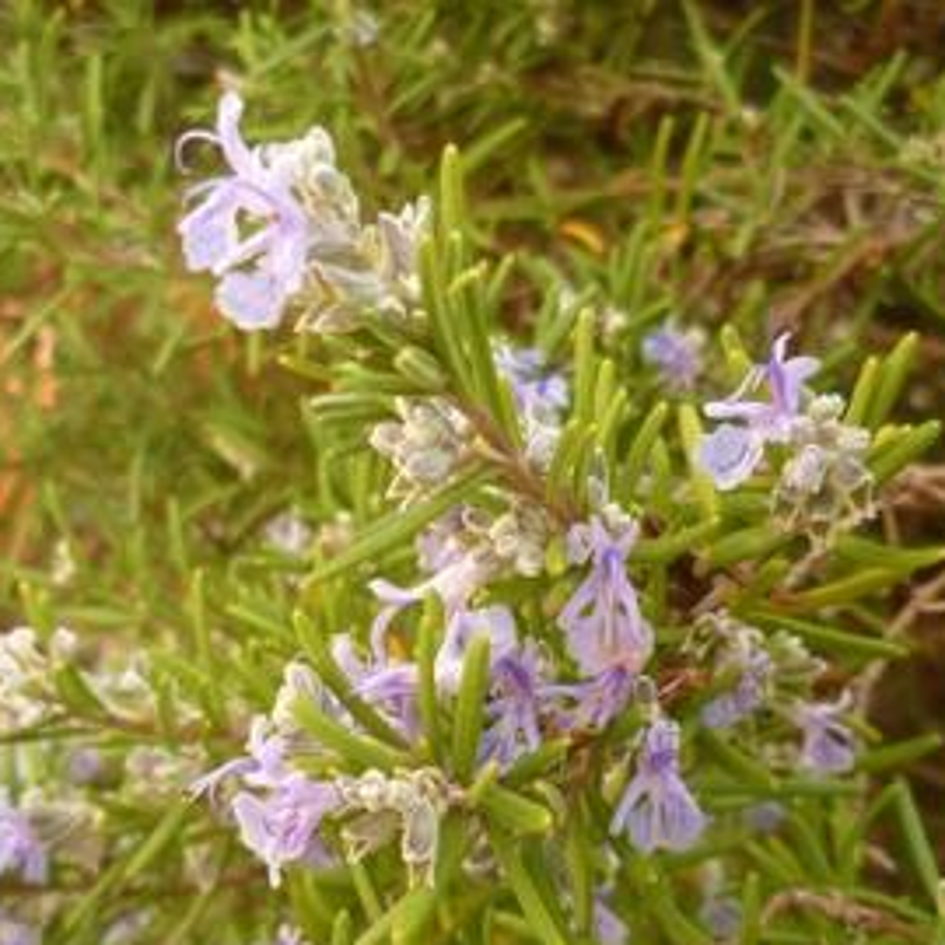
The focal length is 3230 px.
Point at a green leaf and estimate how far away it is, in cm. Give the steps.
Position in the image: (397, 530)
Edges: (306, 586), (488, 470)
Apparent size = sqrt((488 - 306)^2 + (586 - 470)^2) = 216 px
True size ≈ 2.0 cm
Distance from the camera = focal length * true size / apparent size = 3230 * 2.0 / 216 = 29.9 cm
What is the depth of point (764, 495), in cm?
30.2
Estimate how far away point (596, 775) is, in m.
0.304
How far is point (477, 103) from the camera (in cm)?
44.7
